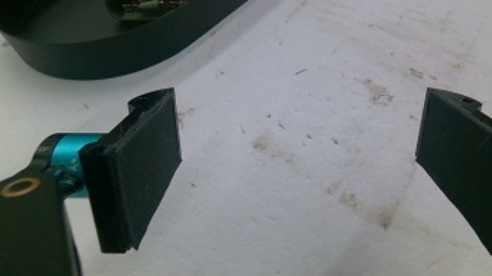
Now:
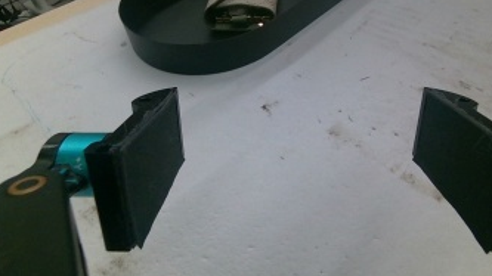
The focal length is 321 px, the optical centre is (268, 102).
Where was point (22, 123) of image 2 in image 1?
out of view
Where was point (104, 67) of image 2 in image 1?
out of view
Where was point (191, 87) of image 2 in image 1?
[86, 97]
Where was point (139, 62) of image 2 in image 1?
[23, 67]
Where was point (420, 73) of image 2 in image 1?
[366, 61]
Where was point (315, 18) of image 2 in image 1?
[246, 0]
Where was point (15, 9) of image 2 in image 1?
out of view
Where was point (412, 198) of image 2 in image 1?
[353, 228]
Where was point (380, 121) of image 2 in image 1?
[317, 126]
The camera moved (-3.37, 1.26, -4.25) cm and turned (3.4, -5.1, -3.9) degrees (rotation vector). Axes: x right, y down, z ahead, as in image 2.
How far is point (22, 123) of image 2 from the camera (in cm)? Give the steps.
In image 1: out of view, so can't triangulate
Depth by eye ≈ 22.5 cm
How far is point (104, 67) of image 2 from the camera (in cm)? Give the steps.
In image 1: out of view, so can't triangulate
Depth by eye ≈ 26.7 cm
